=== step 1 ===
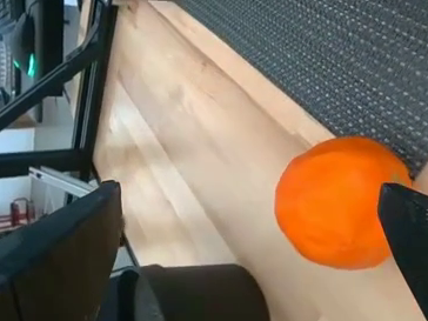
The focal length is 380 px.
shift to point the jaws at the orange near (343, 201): right by 4.9 cm; down by 4.0 cm
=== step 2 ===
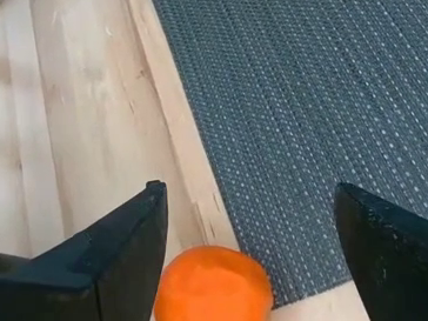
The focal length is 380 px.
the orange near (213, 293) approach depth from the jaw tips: 7.5 cm
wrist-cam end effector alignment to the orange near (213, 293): left by 1.5 cm; down by 10.6 cm
